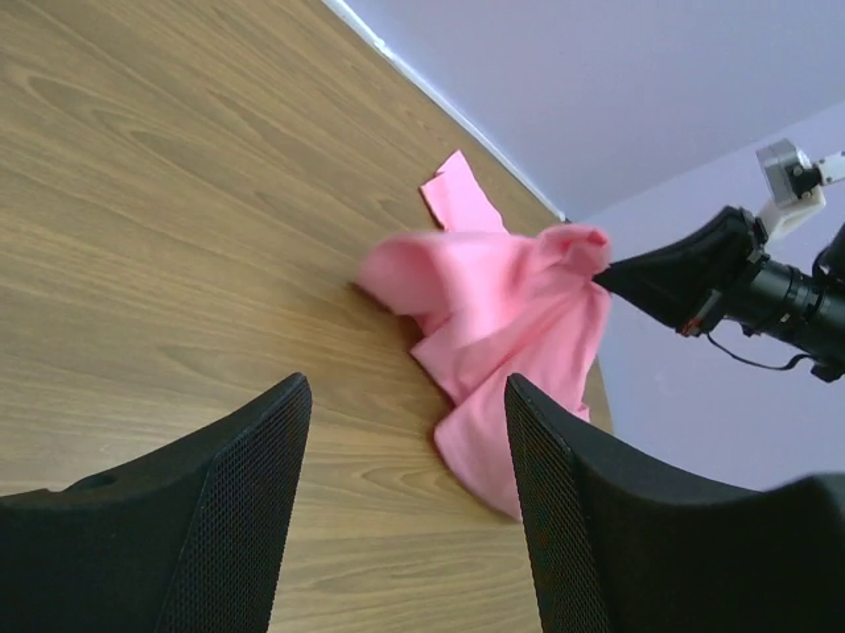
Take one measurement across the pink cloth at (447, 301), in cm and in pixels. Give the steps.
Actual span ≈ 23.1 cm
Opposite edges: (373, 251), (582, 393)
Apparent span = √((582 − 373)² + (393 − 251)²) = 253 px
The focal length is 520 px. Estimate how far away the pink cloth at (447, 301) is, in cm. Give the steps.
Distance = focal length × actual span ÷ apparent span = 520 × 23.1 ÷ 253 = 47.5 cm
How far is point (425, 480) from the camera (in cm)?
45.7
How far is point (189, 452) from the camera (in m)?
0.091
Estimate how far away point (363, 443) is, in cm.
41.5
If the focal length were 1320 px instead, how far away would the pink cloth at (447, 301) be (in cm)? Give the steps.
Distance = focal length × actual span ÷ apparent span = 1320 × 23.1 ÷ 253 = 120.5 cm
